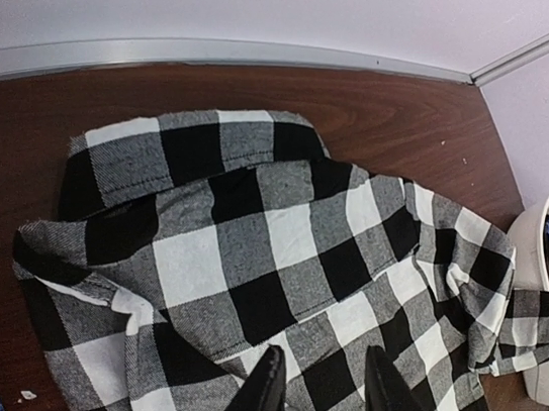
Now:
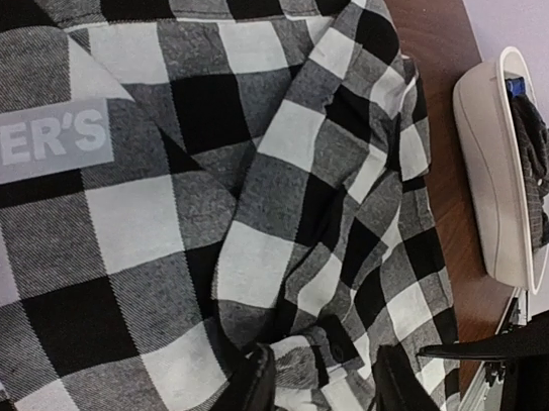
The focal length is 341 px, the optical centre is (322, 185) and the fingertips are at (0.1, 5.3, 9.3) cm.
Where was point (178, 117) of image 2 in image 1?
[309, 394]
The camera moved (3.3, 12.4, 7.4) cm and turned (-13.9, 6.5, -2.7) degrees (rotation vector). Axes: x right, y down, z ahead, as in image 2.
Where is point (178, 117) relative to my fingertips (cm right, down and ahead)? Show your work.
Same point in image 1: (309, 394)
Lens distortion: too large to triangulate
Estimated depth ≈ 15.7 cm
Right of the camera ≈ -7.1 cm
Down from the camera ≈ -3.4 cm
Offset = (right, down, depth) − fingertips = (-7.1, -3.4, 15.7) − (0.1, 5.3, 9.3) = (-7.2, -8.7, 6.4) cm
Between the fingers? no
